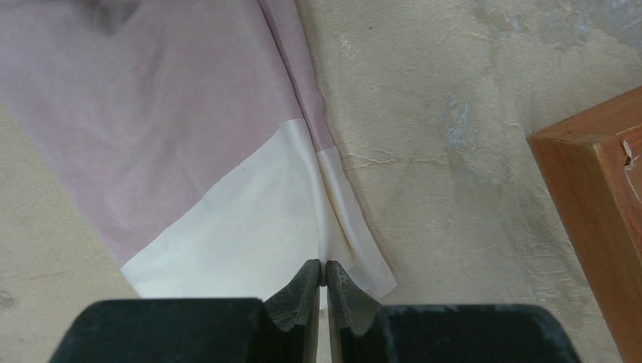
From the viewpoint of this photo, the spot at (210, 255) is 7.2 inches away.
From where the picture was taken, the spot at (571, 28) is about 5.3 inches away.
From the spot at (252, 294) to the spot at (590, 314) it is 6.7 inches.
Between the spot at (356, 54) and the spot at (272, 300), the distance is 4.5 inches.
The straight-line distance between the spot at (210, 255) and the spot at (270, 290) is 1.5 inches.
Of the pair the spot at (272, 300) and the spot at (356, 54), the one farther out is the spot at (356, 54).
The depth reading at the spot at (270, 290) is 7.1 inches.
